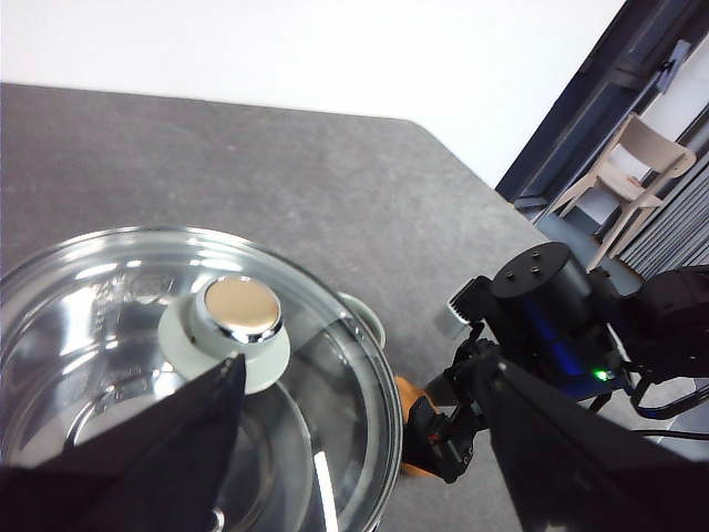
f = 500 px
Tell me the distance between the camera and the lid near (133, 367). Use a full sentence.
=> Measured from the camera, the lid near (133, 367) is 13.5 in away.
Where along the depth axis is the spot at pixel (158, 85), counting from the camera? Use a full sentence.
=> By my estimate, the spot at pixel (158, 85) is 28.4 in from the camera.
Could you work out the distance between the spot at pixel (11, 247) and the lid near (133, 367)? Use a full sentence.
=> The segment joining the spot at pixel (11, 247) and the lid near (133, 367) has a length of 8.0 in.
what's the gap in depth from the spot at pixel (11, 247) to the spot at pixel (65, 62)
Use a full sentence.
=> From the camera, the spot at pixel (65, 62) is more distant than the spot at pixel (11, 247) by 7.0 in.
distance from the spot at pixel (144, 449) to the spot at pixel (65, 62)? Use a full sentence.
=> The real-world distance between the spot at pixel (144, 449) and the spot at pixel (65, 62) is approximately 27.3 in.
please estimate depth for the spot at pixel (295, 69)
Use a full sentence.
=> The image puts the spot at pixel (295, 69) at a depth of 33.4 in.
